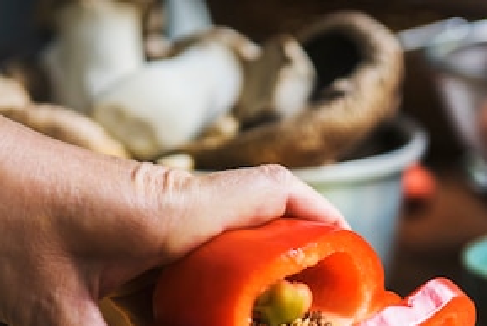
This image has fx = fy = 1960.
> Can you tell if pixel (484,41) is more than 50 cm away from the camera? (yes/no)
Yes.
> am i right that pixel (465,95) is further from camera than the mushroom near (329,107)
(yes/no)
Yes.
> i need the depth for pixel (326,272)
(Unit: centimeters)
Looks like 73.7 cm.
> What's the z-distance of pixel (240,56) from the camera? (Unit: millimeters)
Depth: 937 mm.
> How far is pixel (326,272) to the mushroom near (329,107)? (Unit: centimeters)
Roughly 16.7 cm.
